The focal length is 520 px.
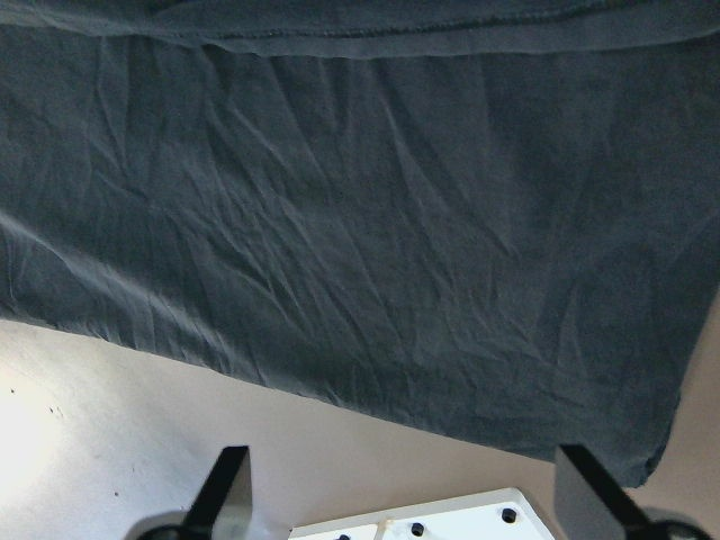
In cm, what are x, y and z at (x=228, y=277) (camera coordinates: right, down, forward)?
(-8.2, 0.6, 32.2)

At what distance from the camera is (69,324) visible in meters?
0.395

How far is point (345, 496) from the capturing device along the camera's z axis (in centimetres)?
34.9

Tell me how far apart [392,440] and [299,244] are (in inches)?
5.23

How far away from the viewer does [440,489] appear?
31.7cm

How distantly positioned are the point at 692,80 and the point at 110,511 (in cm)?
52.4

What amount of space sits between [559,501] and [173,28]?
274 mm

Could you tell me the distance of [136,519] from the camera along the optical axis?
0.449 metres

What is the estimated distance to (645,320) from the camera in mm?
235

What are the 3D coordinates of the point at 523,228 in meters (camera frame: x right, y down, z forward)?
(0.075, -0.018, 0.240)

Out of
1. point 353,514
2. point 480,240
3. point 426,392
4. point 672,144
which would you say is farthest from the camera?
point 353,514

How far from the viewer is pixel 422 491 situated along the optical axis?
323 mm

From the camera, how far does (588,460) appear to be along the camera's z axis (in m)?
0.127

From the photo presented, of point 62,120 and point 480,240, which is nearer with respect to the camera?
point 480,240

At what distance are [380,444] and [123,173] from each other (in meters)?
0.235

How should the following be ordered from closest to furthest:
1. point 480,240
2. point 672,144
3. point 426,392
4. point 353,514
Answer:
point 672,144 → point 480,240 → point 426,392 → point 353,514

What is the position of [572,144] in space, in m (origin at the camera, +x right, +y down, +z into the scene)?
(0.090, -0.053, 0.222)

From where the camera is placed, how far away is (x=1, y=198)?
1.224 ft

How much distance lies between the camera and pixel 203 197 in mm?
307

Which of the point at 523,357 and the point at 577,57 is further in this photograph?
the point at 523,357

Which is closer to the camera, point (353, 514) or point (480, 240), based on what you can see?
point (480, 240)

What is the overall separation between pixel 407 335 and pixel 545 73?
0.485 feet

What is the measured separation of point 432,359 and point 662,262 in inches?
4.82
